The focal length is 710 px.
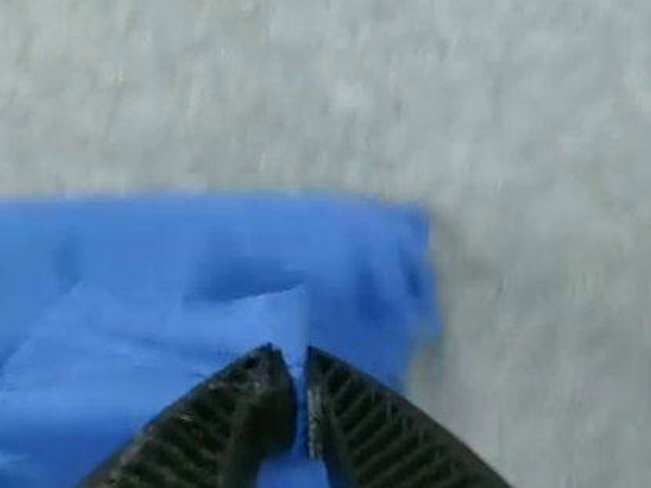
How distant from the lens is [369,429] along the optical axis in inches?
4.38

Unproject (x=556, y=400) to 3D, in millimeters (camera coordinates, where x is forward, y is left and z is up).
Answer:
(267, -88, -60)

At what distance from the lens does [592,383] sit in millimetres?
271

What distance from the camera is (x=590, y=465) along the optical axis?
0.865ft

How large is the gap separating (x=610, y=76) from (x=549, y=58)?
27mm

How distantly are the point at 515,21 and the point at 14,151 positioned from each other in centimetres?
20.1

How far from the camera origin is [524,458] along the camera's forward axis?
10.28 inches

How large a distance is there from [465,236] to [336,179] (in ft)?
0.178

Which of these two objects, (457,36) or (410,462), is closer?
(410,462)

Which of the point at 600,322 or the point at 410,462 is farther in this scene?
the point at 600,322

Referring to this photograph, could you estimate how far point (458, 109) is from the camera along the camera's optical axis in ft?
0.931

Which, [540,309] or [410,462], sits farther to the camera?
[540,309]

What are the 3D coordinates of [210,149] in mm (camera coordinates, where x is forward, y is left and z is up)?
(272, 43, 36)

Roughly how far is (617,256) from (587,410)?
0.205 feet

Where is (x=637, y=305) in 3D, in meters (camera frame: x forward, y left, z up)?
(0.281, -0.125, -0.024)

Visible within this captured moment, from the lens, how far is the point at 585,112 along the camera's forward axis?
0.289m

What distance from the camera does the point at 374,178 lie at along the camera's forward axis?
27.5 cm

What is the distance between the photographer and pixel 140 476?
0.325 feet

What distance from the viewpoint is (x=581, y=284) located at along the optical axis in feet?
0.911

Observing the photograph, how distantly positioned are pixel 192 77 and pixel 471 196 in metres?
0.117

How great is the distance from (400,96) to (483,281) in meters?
0.080
